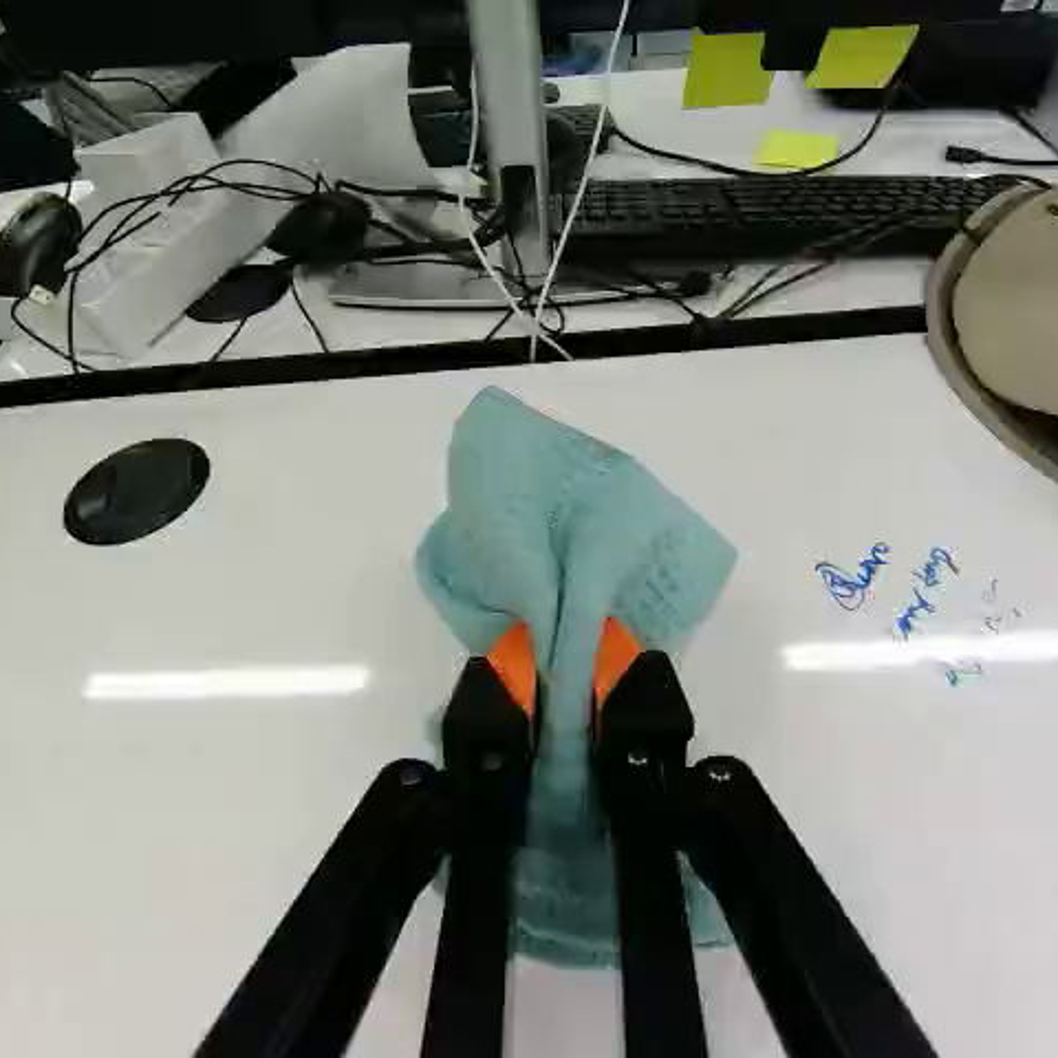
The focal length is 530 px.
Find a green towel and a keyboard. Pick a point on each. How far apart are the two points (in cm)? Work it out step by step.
Green towel: pixel (556, 534), depth ≈ 15.9 cm
Keyboard: pixel (743, 219), depth ≈ 41.7 cm
Gap in the image plane ≈ 29.7 cm
Depth gap = 41.7 - 15.9 = 25.8 cm
Straight-line distance = √(gap in the image plane² + depth gap²) = √(29.7² + 25.8²) = 39.3 cm
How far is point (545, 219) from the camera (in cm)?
39.2
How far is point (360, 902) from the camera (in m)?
0.097
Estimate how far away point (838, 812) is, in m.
0.214
